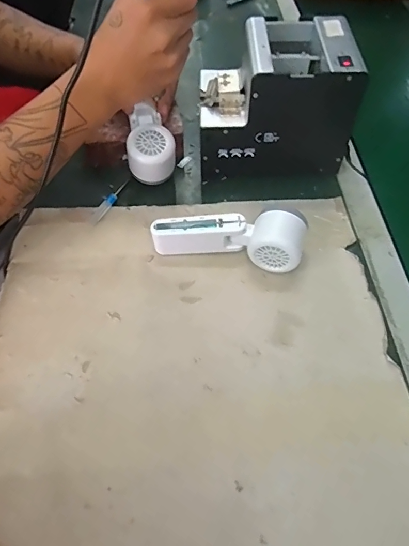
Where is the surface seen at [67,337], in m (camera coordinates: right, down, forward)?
(-0.136, 0.065, 0.413)

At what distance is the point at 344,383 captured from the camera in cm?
39.2

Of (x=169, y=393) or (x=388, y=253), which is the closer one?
(x=169, y=393)

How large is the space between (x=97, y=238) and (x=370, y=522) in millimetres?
385

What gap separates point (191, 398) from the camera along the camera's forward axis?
0.383 m

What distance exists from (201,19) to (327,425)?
0.805 meters

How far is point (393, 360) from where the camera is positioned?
15.73 inches

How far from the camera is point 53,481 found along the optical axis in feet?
1.124

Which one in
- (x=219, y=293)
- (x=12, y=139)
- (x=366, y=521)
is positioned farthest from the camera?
(x=219, y=293)

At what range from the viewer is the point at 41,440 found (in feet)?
1.182

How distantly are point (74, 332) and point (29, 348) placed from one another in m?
0.044

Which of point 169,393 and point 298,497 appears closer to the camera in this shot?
point 298,497

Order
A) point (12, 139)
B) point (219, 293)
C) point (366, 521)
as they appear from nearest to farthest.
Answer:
point (366, 521) < point (12, 139) < point (219, 293)

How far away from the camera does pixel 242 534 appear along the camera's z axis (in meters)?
0.325

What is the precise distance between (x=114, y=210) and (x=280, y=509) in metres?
0.367

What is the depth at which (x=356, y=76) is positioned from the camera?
1.431 ft

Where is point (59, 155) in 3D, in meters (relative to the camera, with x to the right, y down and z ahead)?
(-0.144, -0.117, 0.414)

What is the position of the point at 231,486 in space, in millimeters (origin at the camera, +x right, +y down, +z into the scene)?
(22, 176, 343)

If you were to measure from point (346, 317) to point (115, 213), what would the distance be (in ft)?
0.967

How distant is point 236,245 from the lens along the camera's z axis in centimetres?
47.1

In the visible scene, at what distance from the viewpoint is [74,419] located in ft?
1.215

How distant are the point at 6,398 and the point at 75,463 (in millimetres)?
90

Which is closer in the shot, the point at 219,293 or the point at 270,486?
the point at 270,486
